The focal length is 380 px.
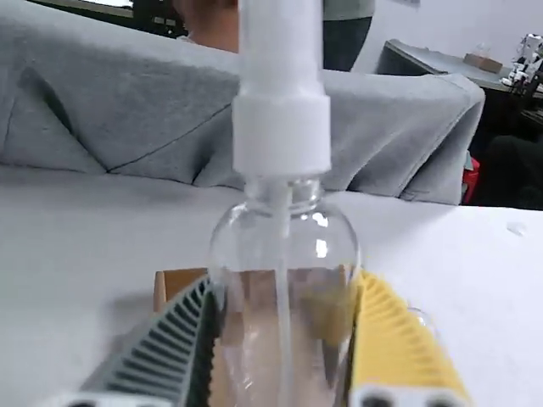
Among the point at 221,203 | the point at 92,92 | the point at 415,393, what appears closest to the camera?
the point at 415,393

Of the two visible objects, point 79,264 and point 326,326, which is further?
point 79,264

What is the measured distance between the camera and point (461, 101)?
42.1 cm

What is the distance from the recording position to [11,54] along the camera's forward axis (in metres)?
0.287

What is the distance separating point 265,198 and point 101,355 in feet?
0.773

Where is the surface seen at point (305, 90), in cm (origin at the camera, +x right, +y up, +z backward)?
(0.8, 2.7, -9.0)

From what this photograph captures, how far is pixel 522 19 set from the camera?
215.5 cm

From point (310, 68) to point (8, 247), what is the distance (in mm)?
348

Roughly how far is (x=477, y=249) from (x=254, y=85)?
46.5 centimetres

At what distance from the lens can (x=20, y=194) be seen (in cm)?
39.3

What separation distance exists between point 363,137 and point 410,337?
363mm

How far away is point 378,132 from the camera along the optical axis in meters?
0.431

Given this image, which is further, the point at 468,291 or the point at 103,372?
the point at 468,291

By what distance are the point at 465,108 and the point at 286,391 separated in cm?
42.2

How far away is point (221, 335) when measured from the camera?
110mm

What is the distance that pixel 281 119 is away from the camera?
3.50 inches

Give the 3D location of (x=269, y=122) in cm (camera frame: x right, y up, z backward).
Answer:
(-0.1, 1.9, -8.9)

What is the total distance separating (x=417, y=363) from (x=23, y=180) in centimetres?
44.7

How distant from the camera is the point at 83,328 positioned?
284 mm

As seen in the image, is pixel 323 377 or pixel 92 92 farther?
pixel 92 92

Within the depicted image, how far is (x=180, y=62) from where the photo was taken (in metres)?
0.312

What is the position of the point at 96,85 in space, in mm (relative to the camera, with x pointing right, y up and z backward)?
(-147, 100, -321)

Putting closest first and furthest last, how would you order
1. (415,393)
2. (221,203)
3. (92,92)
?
(415,393) → (92,92) → (221,203)
